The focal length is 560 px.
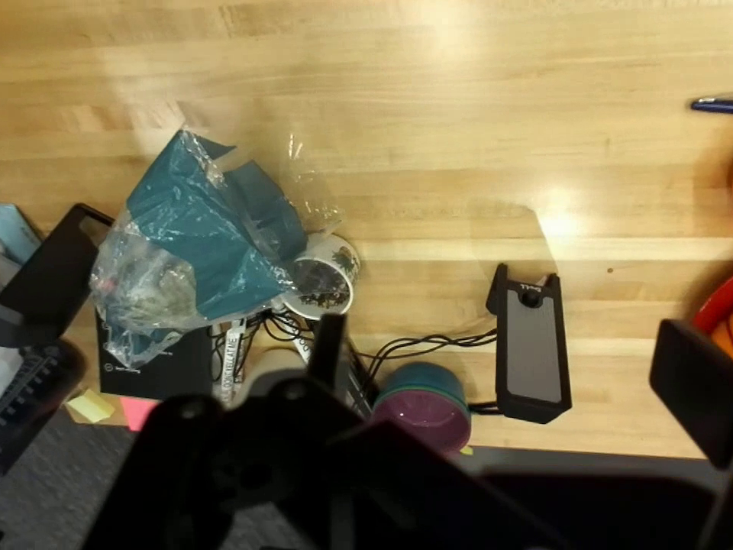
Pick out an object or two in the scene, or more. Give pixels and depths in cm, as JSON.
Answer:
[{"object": "small round black knob", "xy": [531, 298], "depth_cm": 54.4}, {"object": "plastic bag", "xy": [201, 237], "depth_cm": 46.4}]

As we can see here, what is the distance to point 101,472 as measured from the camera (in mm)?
2177

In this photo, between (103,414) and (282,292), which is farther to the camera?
(103,414)

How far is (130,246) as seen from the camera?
49.2 centimetres

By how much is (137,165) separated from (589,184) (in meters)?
0.46

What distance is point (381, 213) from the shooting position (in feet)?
1.88

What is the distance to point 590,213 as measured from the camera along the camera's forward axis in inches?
20.94

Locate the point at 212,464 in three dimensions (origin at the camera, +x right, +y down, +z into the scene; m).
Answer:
(-0.026, 0.033, 0.098)

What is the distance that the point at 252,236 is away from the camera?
45.9 centimetres

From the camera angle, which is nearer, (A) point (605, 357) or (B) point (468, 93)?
(B) point (468, 93)

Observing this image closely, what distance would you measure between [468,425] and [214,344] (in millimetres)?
322

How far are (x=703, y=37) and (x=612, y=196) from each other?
0.15m

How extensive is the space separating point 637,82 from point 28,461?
2470 millimetres

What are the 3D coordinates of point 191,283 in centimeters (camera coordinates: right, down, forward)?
(-14.7, 0.7, 48.4)

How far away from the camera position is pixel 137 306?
1.695 ft

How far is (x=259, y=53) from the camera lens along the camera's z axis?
504 mm

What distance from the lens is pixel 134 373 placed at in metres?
0.72

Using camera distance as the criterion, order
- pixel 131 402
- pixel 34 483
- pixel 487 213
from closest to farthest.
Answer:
pixel 487 213, pixel 131 402, pixel 34 483
